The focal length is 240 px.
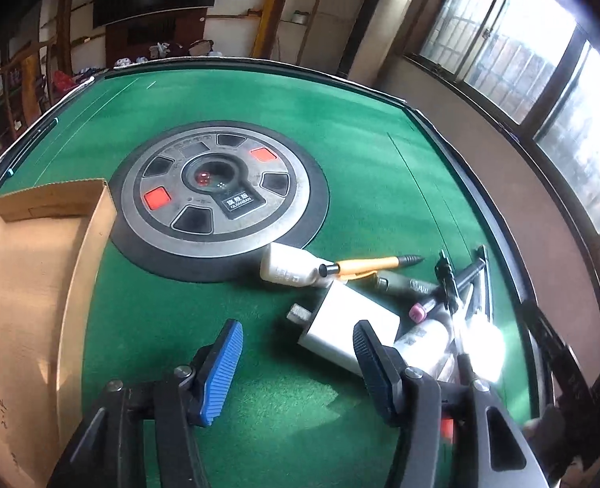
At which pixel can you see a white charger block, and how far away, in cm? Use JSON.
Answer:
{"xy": [341, 324], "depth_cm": 14.5}

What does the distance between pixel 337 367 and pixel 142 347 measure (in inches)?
5.26

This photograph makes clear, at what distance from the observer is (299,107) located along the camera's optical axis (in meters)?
0.36

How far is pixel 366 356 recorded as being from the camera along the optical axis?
0.09m

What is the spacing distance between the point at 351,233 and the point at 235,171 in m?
0.13

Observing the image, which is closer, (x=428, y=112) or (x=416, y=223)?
(x=416, y=223)

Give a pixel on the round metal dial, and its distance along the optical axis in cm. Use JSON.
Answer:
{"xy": [218, 201], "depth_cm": 20.5}

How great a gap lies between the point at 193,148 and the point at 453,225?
34.3 centimetres

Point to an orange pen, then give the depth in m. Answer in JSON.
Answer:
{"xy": [376, 262], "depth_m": 0.188}

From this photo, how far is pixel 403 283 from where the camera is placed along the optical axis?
193mm

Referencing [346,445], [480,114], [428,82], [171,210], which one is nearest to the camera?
[346,445]

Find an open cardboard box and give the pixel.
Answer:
(43, 264)

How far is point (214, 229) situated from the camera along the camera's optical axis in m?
0.19

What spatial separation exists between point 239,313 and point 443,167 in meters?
0.44

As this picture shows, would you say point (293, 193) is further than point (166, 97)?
No

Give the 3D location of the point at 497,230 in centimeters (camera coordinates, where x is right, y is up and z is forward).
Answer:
(34.8, 3.1, 32.5)

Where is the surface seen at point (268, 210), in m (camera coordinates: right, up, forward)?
(-0.027, 0.030, 0.214)

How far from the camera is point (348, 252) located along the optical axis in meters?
0.21

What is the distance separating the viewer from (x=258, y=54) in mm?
1677

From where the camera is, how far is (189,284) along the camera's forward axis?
0.520 ft

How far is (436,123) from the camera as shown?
3.920ft

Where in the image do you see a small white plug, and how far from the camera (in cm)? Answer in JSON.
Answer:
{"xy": [289, 268], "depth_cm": 16.2}
